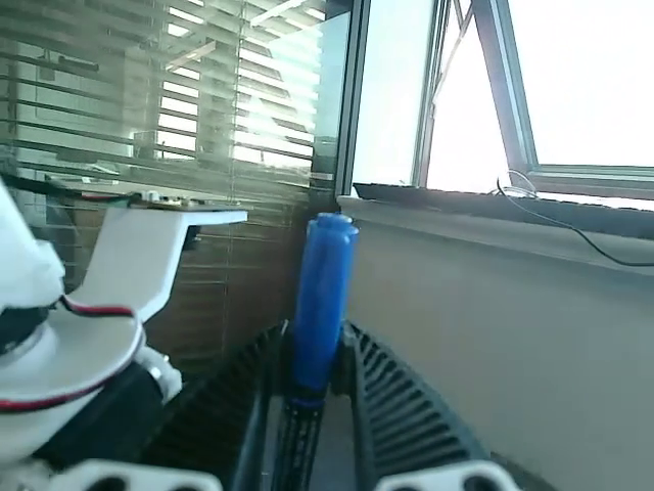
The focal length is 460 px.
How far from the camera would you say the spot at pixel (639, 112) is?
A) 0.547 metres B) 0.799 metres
B
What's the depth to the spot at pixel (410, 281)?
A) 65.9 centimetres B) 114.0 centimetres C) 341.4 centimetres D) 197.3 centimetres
A
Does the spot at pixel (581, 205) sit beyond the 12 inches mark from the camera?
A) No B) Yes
B
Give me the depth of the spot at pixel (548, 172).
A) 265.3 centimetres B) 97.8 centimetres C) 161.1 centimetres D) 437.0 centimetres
B
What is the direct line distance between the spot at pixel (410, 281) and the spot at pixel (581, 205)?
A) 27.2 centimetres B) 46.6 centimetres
A
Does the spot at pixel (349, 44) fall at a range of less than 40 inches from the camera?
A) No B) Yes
B
